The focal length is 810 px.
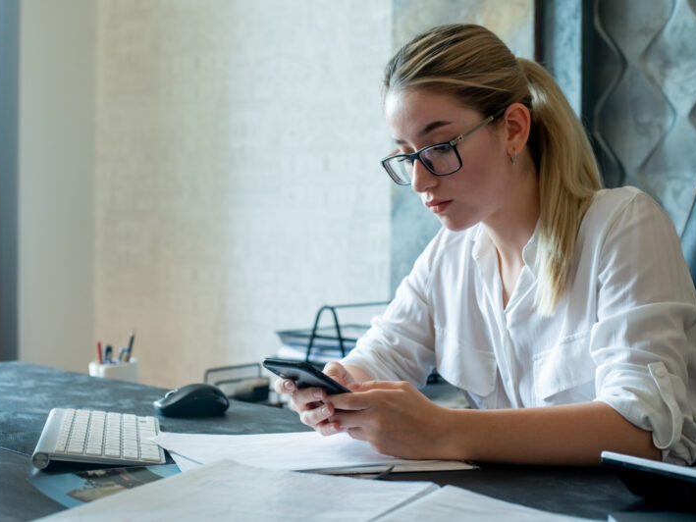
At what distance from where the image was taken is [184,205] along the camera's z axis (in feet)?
10.1

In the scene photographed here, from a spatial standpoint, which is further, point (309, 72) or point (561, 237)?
point (309, 72)

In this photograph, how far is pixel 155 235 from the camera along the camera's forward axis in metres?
3.16

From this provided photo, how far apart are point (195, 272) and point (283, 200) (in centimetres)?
51

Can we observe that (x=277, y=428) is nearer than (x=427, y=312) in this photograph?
Yes

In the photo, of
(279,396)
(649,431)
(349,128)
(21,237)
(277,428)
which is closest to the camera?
(649,431)

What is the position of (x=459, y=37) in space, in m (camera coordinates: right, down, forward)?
(0.17, -0.35, 1.26)

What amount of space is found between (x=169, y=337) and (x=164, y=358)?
0.30 feet

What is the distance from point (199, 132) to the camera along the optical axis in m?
3.01

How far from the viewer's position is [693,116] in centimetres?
177

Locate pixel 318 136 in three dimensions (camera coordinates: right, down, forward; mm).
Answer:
(-97, -410, 2675)

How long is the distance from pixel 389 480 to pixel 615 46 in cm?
137

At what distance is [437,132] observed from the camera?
1.20 m

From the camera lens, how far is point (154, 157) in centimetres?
314

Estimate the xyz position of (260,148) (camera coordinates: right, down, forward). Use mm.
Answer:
(-305, -393, 2833)

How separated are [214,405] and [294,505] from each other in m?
0.52

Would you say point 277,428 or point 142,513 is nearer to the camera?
point 142,513

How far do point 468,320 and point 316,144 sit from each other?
1.42 metres

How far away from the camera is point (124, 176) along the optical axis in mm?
3253

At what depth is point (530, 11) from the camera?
1.92m

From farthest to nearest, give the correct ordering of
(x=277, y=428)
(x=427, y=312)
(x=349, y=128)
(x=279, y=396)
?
(x=349, y=128), (x=279, y=396), (x=427, y=312), (x=277, y=428)

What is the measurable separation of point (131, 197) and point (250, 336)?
82 centimetres

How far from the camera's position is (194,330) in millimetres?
3055
